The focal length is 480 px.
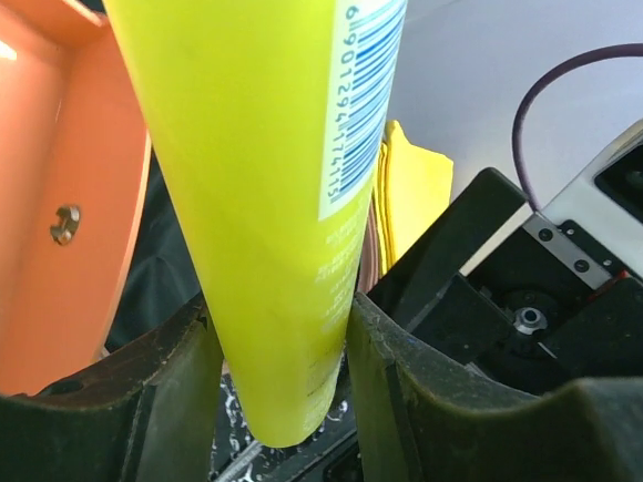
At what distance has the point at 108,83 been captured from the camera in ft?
0.644

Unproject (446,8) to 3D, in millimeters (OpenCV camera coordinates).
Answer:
(241, -453, 942)

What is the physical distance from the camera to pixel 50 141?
206 millimetres

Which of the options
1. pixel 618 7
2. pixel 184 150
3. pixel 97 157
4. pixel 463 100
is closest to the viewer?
pixel 184 150

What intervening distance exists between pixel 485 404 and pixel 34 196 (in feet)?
0.659

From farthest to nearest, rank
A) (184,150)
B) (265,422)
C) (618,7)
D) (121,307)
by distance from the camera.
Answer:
1. (618,7)
2. (121,307)
3. (265,422)
4. (184,150)

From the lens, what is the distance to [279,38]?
56 mm

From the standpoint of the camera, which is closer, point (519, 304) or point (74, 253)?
point (74, 253)

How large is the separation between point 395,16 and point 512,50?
942 mm

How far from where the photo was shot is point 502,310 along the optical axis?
0.228 metres

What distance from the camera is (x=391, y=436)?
3.40 inches

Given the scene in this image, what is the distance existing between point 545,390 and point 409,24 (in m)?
0.909

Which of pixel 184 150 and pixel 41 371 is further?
pixel 41 371

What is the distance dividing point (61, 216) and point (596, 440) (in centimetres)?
19.2

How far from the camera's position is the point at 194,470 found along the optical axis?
10.6 cm

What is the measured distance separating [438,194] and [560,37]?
0.338m

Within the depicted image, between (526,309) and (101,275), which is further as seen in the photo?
(526,309)

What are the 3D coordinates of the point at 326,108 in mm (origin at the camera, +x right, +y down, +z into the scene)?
(1, -18, 66)

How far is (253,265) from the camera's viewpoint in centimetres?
9.0

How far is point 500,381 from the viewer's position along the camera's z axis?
24.1cm

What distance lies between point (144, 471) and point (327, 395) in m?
0.091

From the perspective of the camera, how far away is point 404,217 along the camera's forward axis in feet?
2.395

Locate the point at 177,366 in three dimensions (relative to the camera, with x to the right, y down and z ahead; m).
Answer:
(-0.027, 0.024, 0.089)
